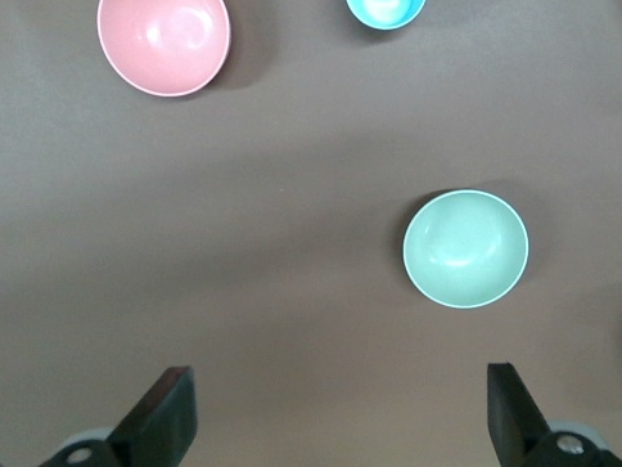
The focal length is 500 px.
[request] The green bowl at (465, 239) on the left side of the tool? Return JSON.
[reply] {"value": false}
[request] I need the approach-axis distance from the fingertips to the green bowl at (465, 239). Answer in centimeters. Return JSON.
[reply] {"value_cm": 41.4}
